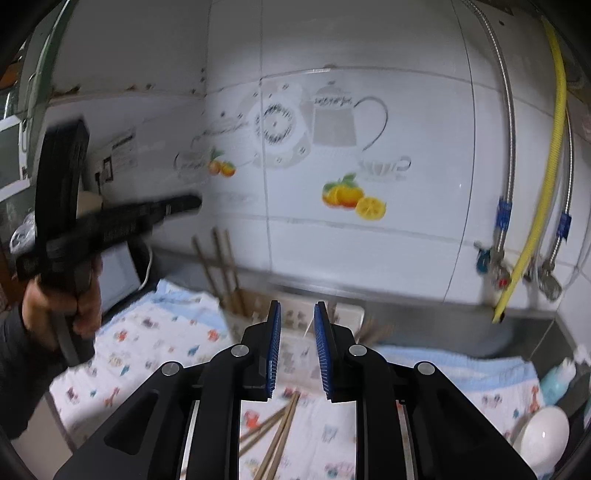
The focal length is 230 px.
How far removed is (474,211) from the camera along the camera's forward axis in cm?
25.7

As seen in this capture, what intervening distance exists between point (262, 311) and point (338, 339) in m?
0.273

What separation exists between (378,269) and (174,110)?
52.3 cm

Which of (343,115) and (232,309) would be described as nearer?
(343,115)

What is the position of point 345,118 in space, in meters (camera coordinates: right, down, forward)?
(0.073, -0.191, 0.281)

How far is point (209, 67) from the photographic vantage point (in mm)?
306

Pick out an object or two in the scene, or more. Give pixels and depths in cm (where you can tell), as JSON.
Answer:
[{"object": "white tiled wall", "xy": [425, 240], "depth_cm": 30.9}, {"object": "white bowl", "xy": [545, 430]}, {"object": "white cartoon-print cloth", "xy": [148, 343], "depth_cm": 38.8}]

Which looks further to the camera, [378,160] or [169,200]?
[378,160]

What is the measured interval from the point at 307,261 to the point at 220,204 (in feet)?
0.669

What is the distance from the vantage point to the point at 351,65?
9.38 inches

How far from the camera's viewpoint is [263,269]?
0.451 m

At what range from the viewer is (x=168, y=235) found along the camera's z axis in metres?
0.535

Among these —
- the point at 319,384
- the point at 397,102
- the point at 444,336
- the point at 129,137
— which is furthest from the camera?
the point at 129,137

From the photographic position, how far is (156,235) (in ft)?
1.835

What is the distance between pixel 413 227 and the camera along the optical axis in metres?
0.309

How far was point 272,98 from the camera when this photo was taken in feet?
0.992

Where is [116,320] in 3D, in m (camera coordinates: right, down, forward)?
(-0.467, 0.181, 0.439)

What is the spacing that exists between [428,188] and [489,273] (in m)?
0.162
